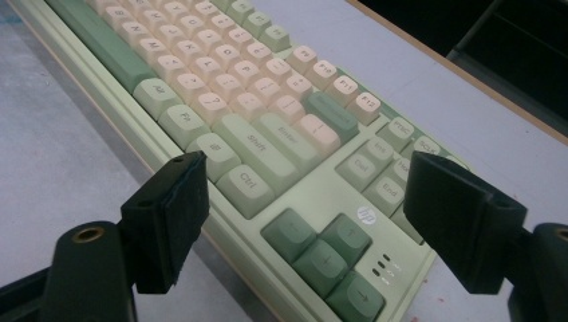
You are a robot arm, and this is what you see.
Let's figure out how wide the Ctrl key is. Tell me briefly. About 0.9 inches across.
Estimate the camera's range to the arrow keys. Tell me briefly. It's roughly 4.7 inches from the lens.
I want to know how far the Ctrl key is from the camera. Tell me briefly. 5.2 inches or so.
